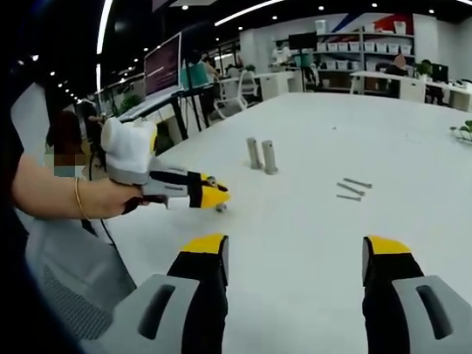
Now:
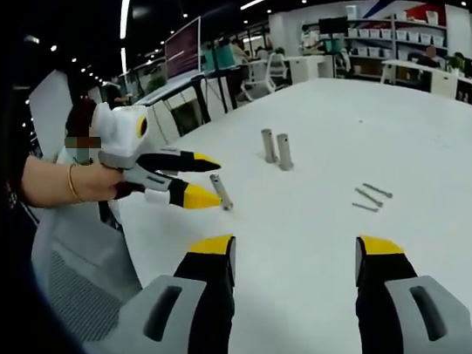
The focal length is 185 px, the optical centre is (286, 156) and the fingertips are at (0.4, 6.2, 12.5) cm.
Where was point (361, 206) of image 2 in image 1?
[344, 197]
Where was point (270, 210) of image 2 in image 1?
[261, 209]
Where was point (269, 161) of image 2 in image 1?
[254, 168]
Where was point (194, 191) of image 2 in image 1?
[208, 192]
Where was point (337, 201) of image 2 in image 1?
[322, 195]
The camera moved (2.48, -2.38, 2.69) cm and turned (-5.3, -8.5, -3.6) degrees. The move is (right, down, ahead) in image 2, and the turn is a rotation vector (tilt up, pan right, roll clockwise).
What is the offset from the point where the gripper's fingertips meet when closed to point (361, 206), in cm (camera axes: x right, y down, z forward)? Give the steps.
Match in image 1: (344, 197)
Lens distortion: too large to triangulate
Estimated depth ≈ 24.0 cm
Right of the camera ≈ 10.6 cm
Down from the camera ≈ 7.1 cm
Offset = (right, down, depth) - fingertips = (10.6, 7.1, 24.0) - (0.4, 6.2, 12.5) = (10.2, 0.9, 11.5) cm
Between the fingers? no
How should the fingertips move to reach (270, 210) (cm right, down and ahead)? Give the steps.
Match in image 1: (261, 209)
Lens distortion: small
With the camera's turn undone = (261, 209) rotated by (5.3, 8.5, 3.6) degrees = (286, 190)
Disparity in y = 190 - 210 = -20 px
Pixels from centre = 190 - 156 = 34 px
Depth = (focal length · move down - pixels from centre · move ahead) / disparity = (185 · (-2.38) - 34 · 2.69) / (-20) = (-440.3 - 91.46) / (-20) = -531.76 / (-20) = 26.6 cm
Right of the camera ≈ -2.4 cm
Down from the camera ≈ 8.0 cm
Offset = (right, down, depth) - fingertips = (-2.4, 8.0, 26.6) - (0.4, 6.2, 12.5) = (-2.8, 1.8, 14.1) cm
Between the fingers? no
